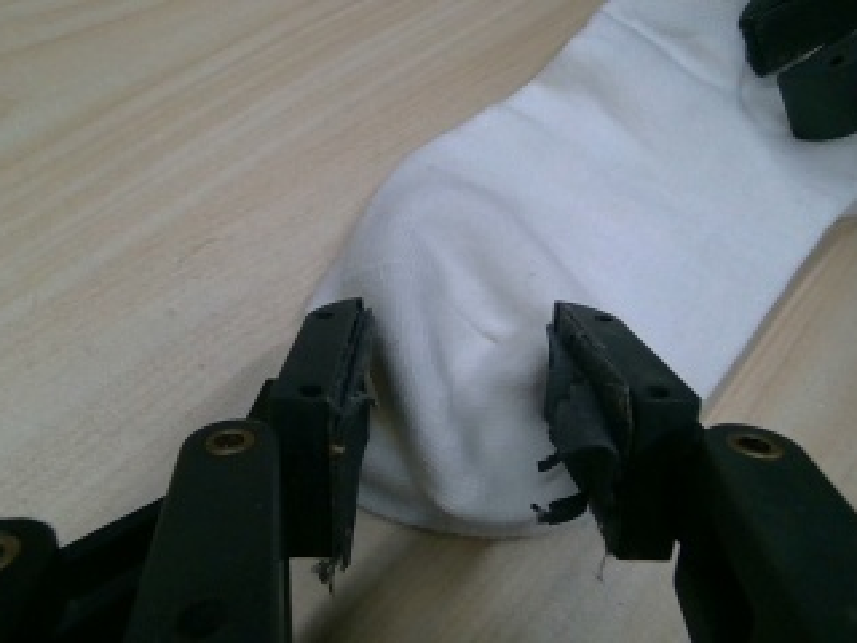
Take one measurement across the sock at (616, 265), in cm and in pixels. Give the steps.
Real size ≈ 8.3 cm
Edges: (491, 108), (713, 387)
Size in the image = √((713 − 491)² + (387 − 108)²) = 357 px
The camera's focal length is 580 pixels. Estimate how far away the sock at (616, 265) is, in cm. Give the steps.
Depth = focal length × real size / size in the image = 580 × 8.3 / 357 = 13.5 cm
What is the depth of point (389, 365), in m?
0.098
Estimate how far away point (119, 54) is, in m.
0.145
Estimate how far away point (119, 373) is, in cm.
10.9
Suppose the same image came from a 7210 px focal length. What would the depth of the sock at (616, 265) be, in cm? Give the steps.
Depth = focal length × real size / size in the image = 7210 × 8.3 / 357 = 167.6 cm
